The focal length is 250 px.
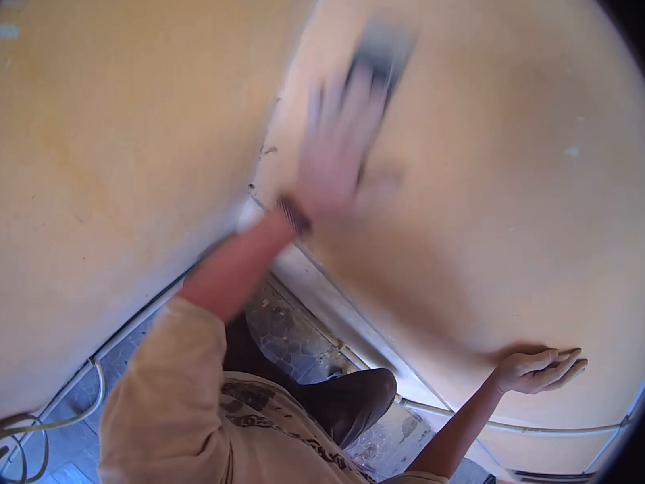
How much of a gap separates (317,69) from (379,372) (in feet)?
2.17

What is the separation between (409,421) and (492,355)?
77.5 cm

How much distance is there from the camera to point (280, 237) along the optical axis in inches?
11.21

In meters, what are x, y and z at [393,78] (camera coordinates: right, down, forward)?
(0.060, -0.128, 0.160)

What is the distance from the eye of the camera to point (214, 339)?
0.788 feet

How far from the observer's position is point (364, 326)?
1.810 feet

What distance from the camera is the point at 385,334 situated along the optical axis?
1.691 feet

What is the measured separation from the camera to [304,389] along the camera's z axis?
1.541 feet

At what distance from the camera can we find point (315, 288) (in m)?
0.58

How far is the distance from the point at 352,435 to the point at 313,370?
0.993 ft

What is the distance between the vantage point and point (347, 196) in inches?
9.86

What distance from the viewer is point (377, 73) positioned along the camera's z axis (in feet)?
0.53

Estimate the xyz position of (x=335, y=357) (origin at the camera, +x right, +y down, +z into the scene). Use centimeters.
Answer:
(4.8, 37.7, 74.7)

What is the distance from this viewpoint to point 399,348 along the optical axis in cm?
51.6

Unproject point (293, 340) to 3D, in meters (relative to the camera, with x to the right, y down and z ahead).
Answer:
(-0.085, 0.304, 0.715)
